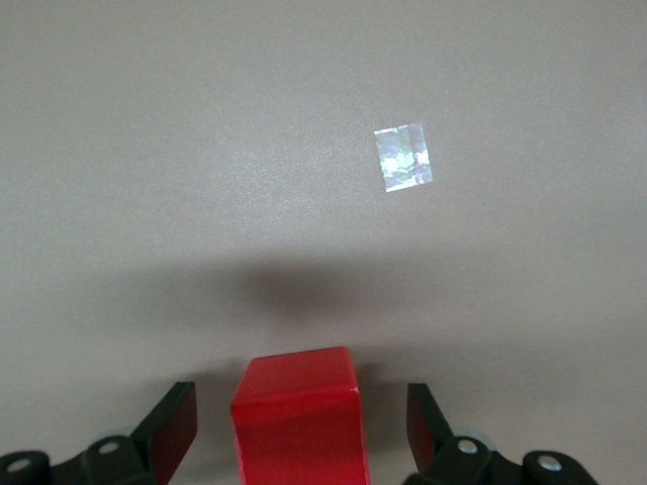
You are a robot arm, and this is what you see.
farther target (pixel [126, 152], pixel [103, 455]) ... Pixel [126, 152].
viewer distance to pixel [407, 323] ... 7.7in.
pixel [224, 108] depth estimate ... 7.3in.
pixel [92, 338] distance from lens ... 7.3in.
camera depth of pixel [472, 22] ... 7.5in.
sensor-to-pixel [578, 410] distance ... 7.9in.
